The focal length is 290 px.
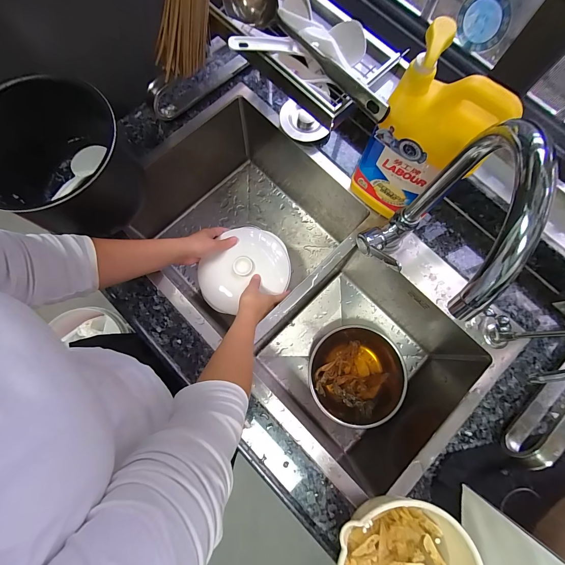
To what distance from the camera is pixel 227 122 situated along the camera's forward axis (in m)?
0.664

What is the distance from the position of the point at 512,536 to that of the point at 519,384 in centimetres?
21.9

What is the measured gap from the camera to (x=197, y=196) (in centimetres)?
74.8

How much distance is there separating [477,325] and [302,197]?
0.485 metres

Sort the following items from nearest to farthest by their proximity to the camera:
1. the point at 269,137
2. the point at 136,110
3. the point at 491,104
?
the point at 491,104
the point at 136,110
the point at 269,137

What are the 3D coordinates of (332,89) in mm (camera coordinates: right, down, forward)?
(77, -297, 447)

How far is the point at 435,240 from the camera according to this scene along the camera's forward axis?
54.5 centimetres

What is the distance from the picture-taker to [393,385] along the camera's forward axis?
637mm

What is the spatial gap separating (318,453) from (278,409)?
94 mm

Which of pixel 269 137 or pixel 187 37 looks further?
pixel 269 137

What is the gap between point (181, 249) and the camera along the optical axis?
0.528 meters

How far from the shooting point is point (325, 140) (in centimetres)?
59.1

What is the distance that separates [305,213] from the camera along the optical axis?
2.546 feet

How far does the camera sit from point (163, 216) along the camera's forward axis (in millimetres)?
705

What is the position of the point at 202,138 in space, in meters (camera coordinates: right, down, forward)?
(-0.175, -0.315, 0.634)

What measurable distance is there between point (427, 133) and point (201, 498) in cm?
43.7

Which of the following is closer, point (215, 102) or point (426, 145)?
point (426, 145)

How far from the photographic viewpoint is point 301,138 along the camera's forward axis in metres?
0.575

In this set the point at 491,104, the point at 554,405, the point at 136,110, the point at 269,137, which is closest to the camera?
the point at 491,104

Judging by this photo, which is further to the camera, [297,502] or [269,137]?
[269,137]

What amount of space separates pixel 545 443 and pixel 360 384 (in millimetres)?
316

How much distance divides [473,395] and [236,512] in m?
1.462

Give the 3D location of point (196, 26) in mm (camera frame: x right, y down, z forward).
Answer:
(-122, -364, 413)
